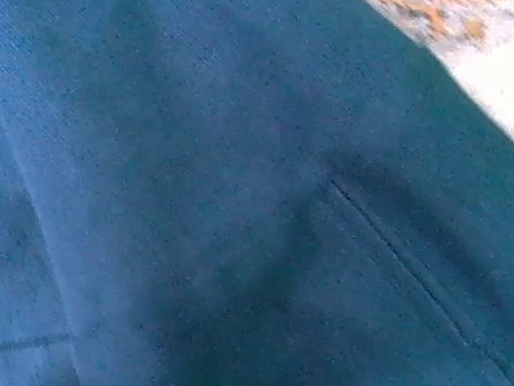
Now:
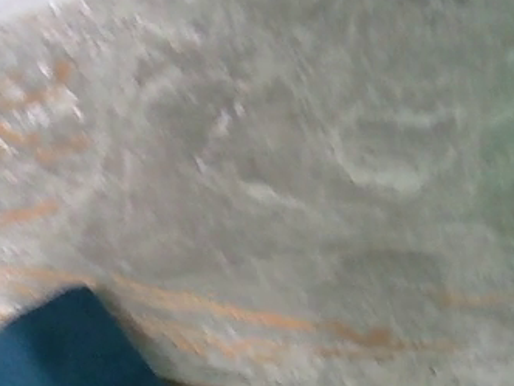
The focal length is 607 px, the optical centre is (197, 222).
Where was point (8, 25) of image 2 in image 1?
out of view
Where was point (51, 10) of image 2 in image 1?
out of view
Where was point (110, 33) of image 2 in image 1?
out of view
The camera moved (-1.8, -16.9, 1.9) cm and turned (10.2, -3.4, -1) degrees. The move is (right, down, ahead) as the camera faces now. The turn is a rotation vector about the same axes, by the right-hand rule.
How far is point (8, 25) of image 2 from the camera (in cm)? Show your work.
Same point in image 1: out of view, so can't triangulate
Depth by eye ≈ 15.6 cm
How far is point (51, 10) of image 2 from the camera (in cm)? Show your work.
Same point in image 1: out of view, so can't triangulate
Depth by eye ≈ 15.3 cm
